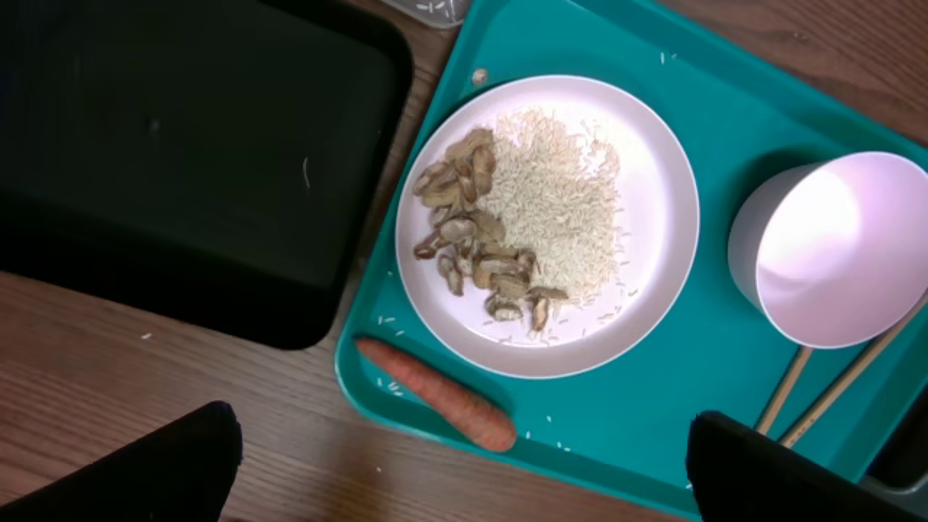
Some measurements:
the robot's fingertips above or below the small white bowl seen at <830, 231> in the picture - Below.
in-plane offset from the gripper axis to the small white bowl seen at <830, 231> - 25 cm to the right; 5 cm down.
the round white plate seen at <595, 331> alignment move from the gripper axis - 9 cm to the right; 11 cm down.
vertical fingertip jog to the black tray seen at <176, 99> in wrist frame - 4 cm up.
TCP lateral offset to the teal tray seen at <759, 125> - 19 cm to the right.
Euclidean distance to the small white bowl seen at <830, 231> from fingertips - 34 cm.
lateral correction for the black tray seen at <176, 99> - Left.
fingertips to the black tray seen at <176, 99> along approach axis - 21 cm.
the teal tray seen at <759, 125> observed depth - 30 cm.
